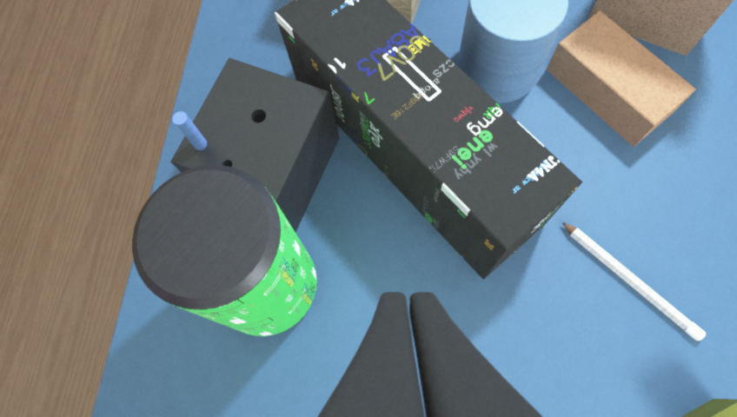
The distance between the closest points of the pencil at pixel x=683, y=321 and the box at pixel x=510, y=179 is 1.0 cm.
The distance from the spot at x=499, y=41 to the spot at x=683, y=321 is 20.0 cm.
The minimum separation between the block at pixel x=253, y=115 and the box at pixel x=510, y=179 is 0.5 cm.
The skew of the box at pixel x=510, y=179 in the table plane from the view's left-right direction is 50°.
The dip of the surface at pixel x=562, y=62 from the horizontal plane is 90°.
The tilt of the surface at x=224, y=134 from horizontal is 0°.
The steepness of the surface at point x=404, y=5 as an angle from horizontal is 90°.
